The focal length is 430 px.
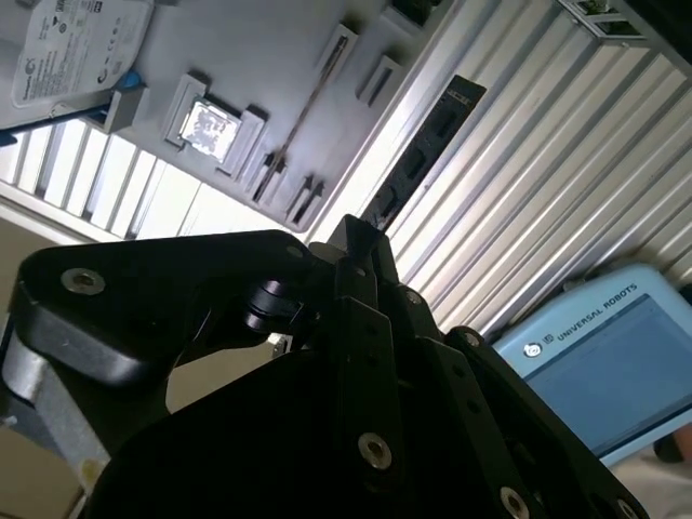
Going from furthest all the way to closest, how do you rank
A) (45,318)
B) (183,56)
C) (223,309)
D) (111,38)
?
(183,56) > (111,38) > (223,309) > (45,318)

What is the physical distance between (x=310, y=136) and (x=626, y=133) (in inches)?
9.82

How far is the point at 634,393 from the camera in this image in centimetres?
42.5

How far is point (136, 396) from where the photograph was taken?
68 mm

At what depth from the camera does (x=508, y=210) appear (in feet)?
1.204

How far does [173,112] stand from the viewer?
12.33 inches

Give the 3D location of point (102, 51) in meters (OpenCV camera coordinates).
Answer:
(-0.145, -0.124, 0.252)

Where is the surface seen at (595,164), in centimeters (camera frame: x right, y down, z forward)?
(20.5, -7.7, 34.8)

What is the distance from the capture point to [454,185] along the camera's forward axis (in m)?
0.357

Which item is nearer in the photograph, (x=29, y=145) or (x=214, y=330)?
(x=214, y=330)

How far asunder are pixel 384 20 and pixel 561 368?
1.136 ft

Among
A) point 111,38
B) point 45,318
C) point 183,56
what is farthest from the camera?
point 183,56

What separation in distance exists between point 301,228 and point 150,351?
0.300m

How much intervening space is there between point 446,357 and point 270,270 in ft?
0.144

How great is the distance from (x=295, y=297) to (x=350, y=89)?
0.810ft

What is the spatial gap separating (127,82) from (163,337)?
0.296 m

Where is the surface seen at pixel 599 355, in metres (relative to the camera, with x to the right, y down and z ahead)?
(0.241, 0.091, 0.401)

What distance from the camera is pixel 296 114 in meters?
0.321

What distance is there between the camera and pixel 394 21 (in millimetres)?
291

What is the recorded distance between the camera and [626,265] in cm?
37.2

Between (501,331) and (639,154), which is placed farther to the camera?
(501,331)

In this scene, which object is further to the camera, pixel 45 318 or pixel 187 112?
pixel 187 112

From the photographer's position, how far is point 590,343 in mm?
395
